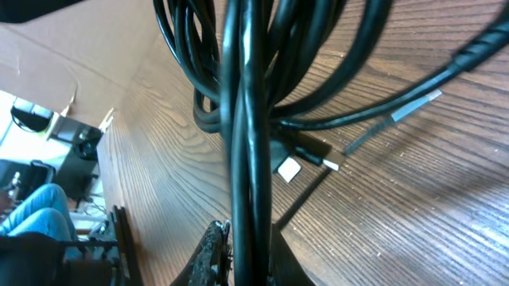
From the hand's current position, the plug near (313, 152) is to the right.
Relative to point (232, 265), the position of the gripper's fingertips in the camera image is higher.
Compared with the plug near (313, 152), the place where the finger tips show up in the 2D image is lower.
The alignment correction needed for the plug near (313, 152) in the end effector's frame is 0.05 meters right and 0.04 meters down.
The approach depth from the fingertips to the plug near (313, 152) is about 0.14 meters.
